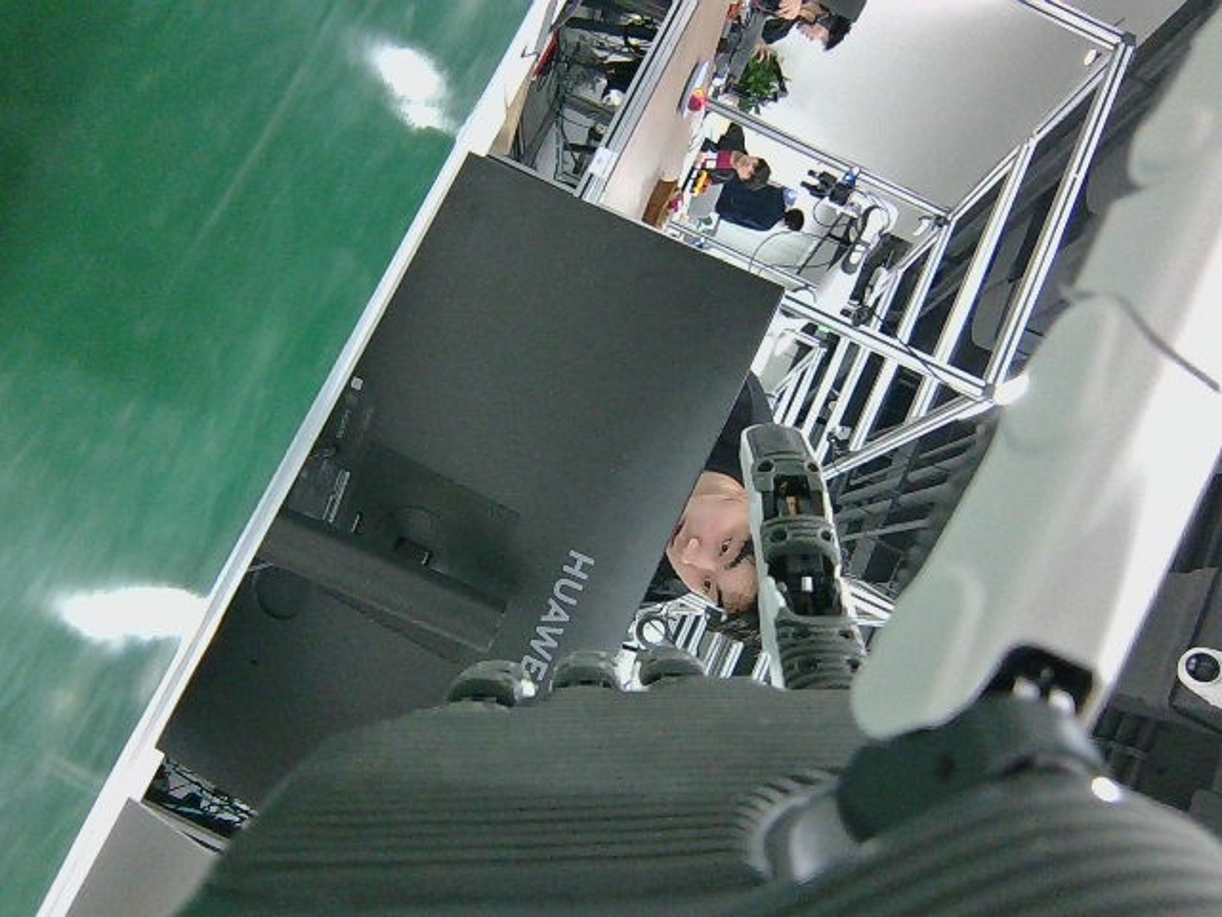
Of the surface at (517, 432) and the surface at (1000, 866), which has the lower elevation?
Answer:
the surface at (517, 432)
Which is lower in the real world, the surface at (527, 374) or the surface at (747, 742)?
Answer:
the surface at (527, 374)
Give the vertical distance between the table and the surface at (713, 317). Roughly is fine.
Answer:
116 mm
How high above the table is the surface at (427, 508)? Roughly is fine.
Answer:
0 mm
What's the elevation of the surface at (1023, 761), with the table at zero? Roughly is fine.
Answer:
109 mm
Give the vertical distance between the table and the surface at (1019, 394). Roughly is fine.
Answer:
101 mm
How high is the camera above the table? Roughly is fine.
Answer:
69 mm
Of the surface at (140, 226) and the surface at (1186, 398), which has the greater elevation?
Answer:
the surface at (1186, 398)
